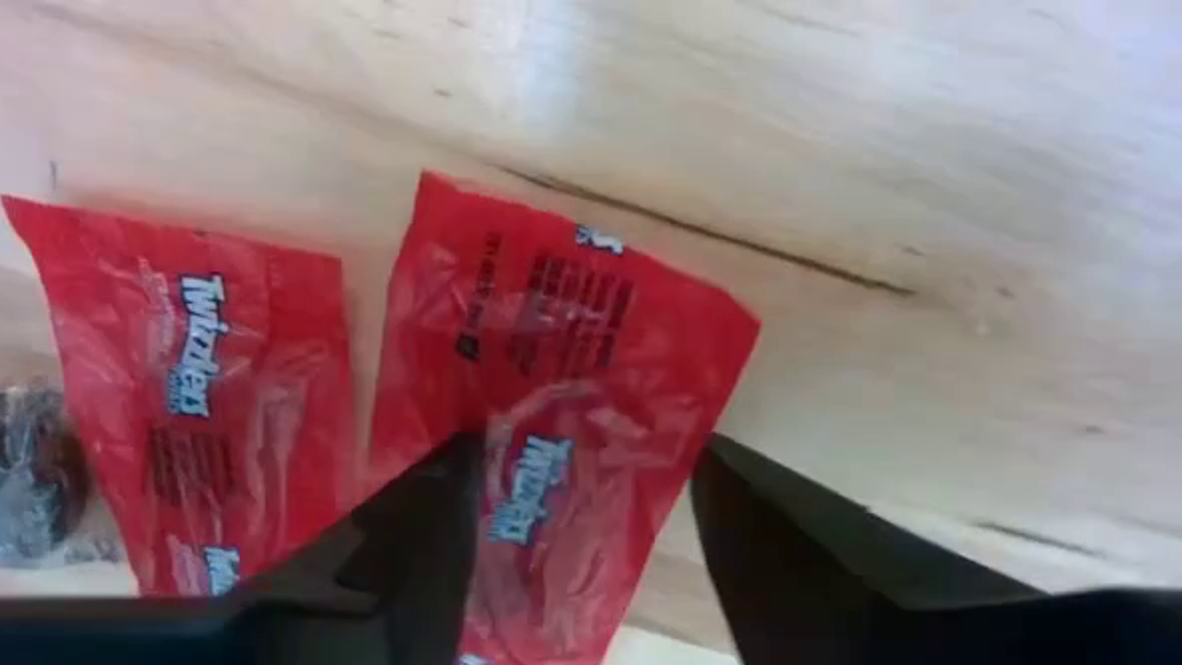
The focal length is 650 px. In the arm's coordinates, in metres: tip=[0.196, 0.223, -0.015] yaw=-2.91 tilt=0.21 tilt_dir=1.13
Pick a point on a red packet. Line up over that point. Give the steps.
Red packet: at (194, 312)
Spot straight below the gripper: (605, 468)
Gap right in the picture ≈ -0.062 m
Gap up in the picture ≈ 0.028 m
Picture right, in the arm's axes = (cos(yaw), sin(yaw)) = (cos(-2.91), sin(-2.91)) = (-0.973, -0.230)
Picture up, in the arm's axes = (-sin(yaw), cos(yaw)) = (0.230, -0.973)
Move = gap right * picture right + gap up * picture up = -0.062 * (-0.973, -0.230) + 0.028 * (0.230, -0.973) = (0.067, -0.013) m
New position = tip + move = (0.196, 0.223) + (0.067, -0.013) = (0.263, 0.210) m
Distance to move = sqrt(0.067^2 + (-0.013)^2) = 0.068 m
Lined up before the move (within 0.02 m)? 0.068 >= 0.02, so no
